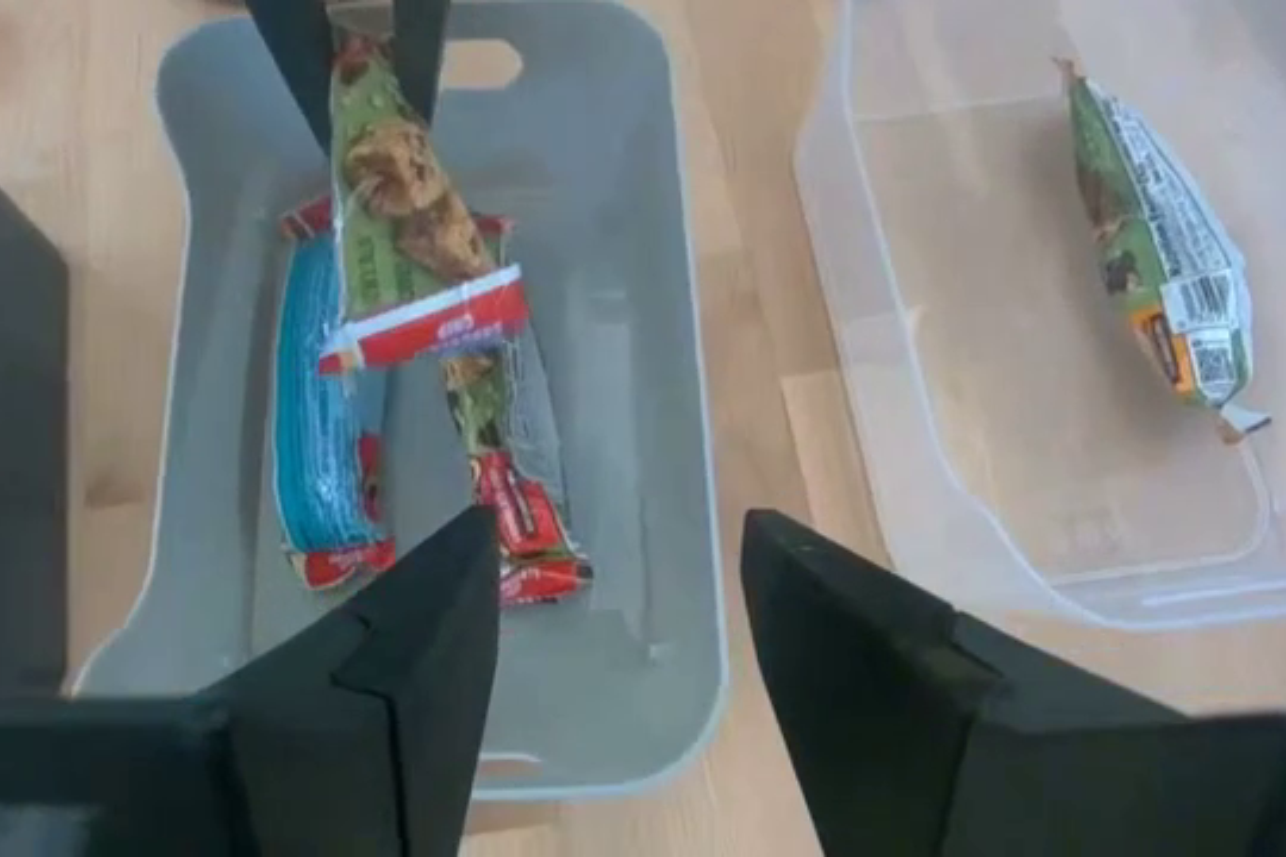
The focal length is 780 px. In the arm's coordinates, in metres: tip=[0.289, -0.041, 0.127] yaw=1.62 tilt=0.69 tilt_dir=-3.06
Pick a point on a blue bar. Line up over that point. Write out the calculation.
Blue bar: pixel (322, 415)
Spot straight below the gripper: (595, 631)
Error right in the picture ≈ -0.080 m
Error up in the picture ≈ 0.061 m
Picture right, in the arm's axes = (cos(yaw), sin(yaw)) = (cos(1.62), sin(1.62)) = (-0.049, 0.999)
Picture up, in the arm's axes = (-sin(yaw), cos(yaw)) = (-0.999, -0.049)
Move = error right × picture right + error up × picture up = -0.080 × (-0.049, 0.999) + 0.061 × (-0.999, -0.049) = (-0.057, -0.083) m
New position = tip + move = (0.289, -0.041) + (-0.057, -0.083) = (0.232, -0.124) m
Distance to move = √((-0.057)² + (-0.083)²) = 0.101 m
Lined up to begin with (within 0.02 m)? 0.101 ≥ 0.02, so no
